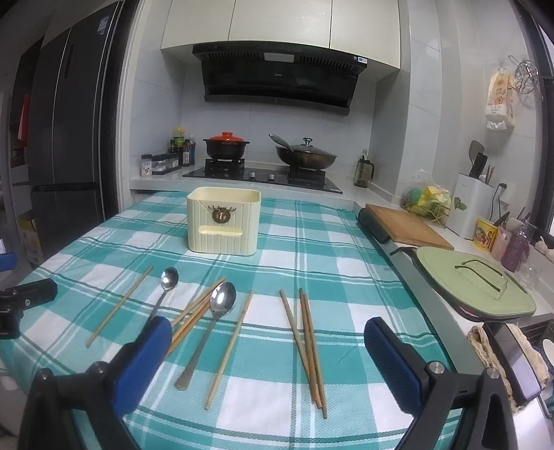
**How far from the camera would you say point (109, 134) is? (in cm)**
78.6 cm

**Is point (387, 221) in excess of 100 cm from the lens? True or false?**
False

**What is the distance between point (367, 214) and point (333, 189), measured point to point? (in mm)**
345 mm

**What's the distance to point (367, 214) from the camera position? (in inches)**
29.5 in

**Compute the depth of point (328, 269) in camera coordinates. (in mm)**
501 mm

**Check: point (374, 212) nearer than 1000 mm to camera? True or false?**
True

